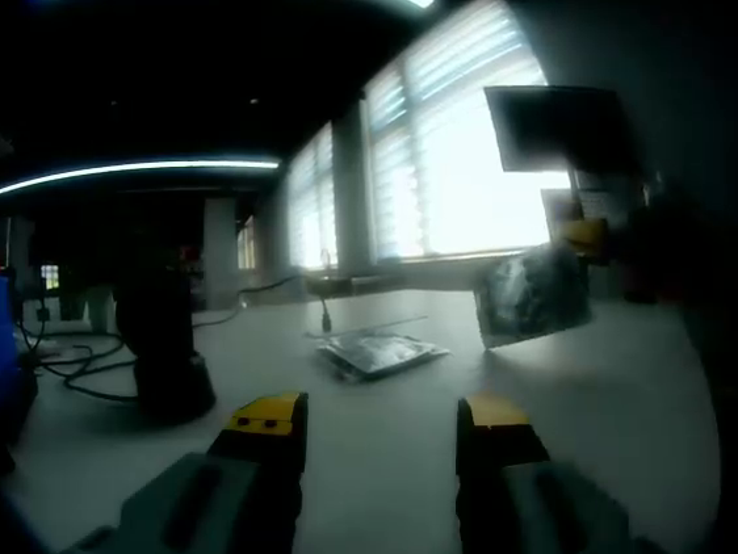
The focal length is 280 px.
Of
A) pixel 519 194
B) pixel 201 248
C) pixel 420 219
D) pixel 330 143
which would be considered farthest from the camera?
pixel 201 248

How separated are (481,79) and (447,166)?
0.674 m

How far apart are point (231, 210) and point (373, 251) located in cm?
347.4

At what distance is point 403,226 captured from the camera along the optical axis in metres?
2.228

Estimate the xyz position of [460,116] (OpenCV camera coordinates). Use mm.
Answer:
(598, -1077, 1570)

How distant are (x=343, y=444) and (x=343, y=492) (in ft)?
0.194

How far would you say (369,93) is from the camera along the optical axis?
2405 mm

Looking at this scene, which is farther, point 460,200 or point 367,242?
point 367,242

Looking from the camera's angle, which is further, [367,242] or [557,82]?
[367,242]

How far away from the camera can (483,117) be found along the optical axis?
1425mm

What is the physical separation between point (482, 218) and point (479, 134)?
54.2 cm

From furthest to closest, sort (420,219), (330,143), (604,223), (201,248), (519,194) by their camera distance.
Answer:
(201,248), (330,143), (420,219), (519,194), (604,223)

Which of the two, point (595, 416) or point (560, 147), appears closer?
point (595, 416)

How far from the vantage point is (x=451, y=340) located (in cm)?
46.5

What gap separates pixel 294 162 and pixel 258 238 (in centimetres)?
176.6

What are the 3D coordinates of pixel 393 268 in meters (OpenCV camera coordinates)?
(0.201, -0.071, 2.308)

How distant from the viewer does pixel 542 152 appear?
0.839 m

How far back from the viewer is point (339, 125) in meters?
2.891

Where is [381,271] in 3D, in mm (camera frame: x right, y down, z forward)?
(108, -52, 2430)

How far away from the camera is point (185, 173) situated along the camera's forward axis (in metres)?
3.511

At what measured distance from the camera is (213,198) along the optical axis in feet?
14.374

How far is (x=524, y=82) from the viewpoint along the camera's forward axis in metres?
1.130

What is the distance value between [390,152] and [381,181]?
28.0 cm
